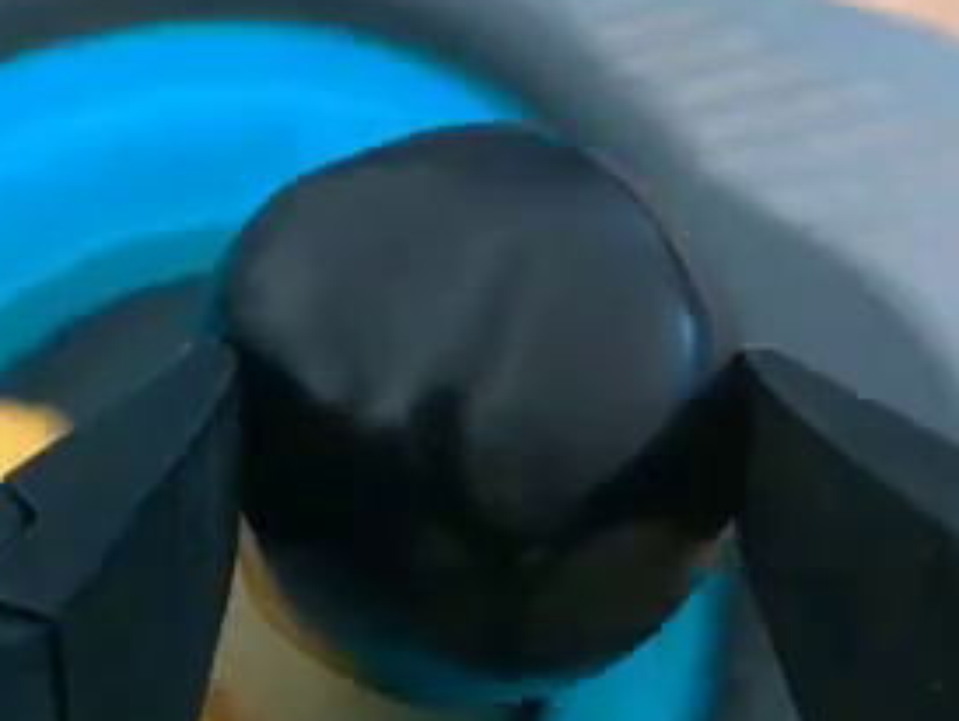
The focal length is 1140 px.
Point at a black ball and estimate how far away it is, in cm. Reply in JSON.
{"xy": [460, 306], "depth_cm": 10.2}
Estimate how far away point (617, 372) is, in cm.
9.9
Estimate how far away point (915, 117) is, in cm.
24.1
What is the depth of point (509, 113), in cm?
17.8
